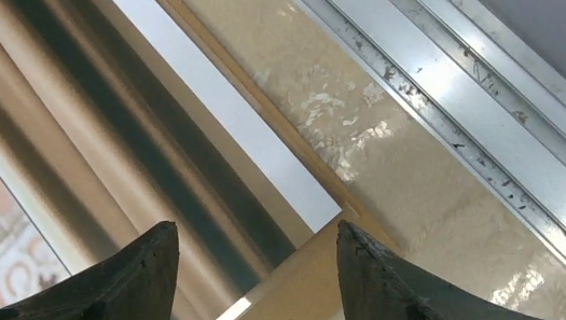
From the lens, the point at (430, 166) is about 21 cm away.
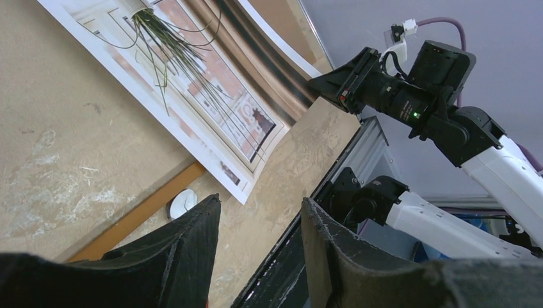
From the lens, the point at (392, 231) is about 74 cm away.
